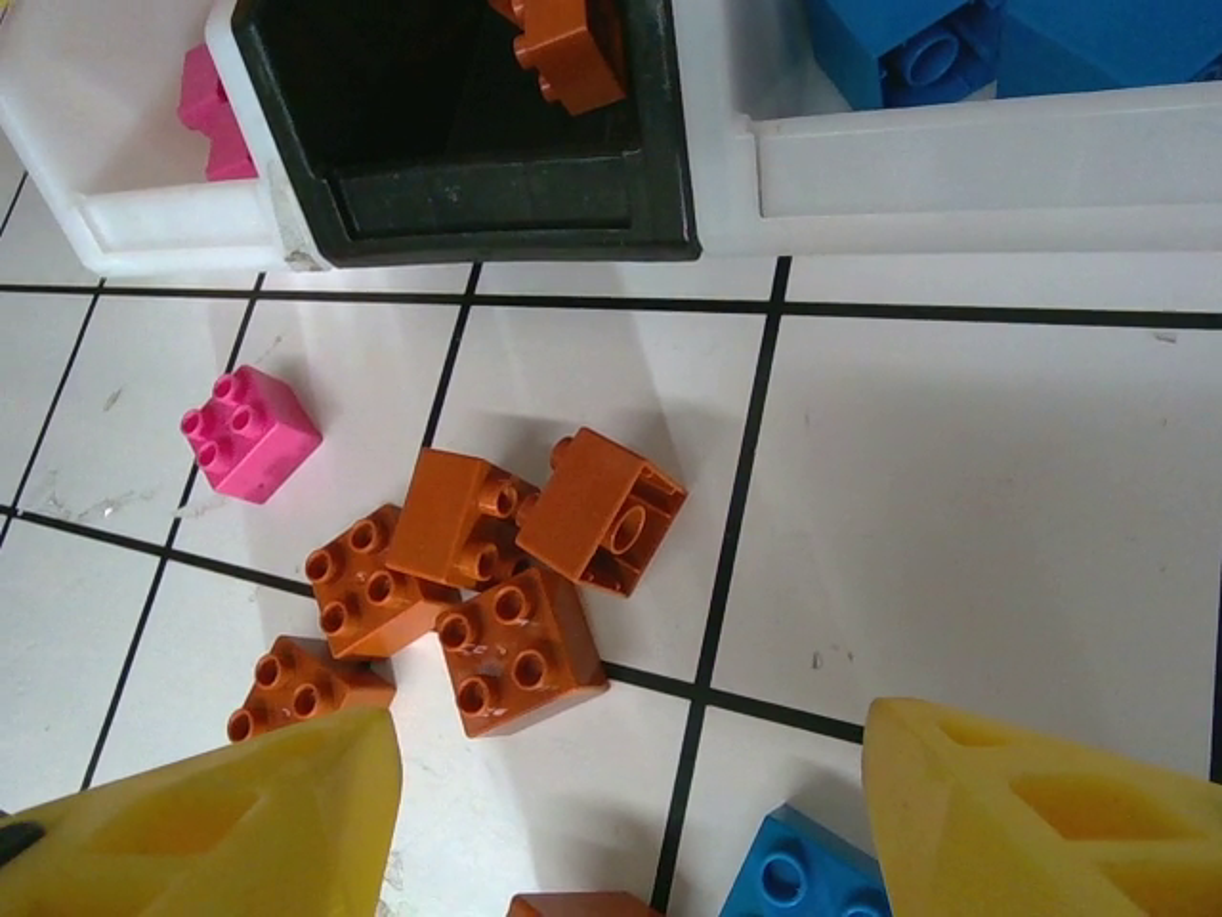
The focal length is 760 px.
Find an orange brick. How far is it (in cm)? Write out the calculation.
Location: (520, 648)
Endpoints: (450, 674), (588, 628)
Apparent size = sqrt((588 - 450)^2 + (674 - 628)^2) = 145 px
Real size ≈ 3.5 cm
Distance = focal length * real size / apparent size = 760 * 3.5 / 145 = 18.3 cm
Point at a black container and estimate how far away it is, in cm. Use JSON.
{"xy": [541, 182], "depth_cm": 18.8}
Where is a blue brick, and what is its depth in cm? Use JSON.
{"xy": [799, 870], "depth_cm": 14.0}
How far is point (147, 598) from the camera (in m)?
0.26
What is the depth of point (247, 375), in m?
0.24
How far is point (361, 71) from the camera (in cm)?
22.2
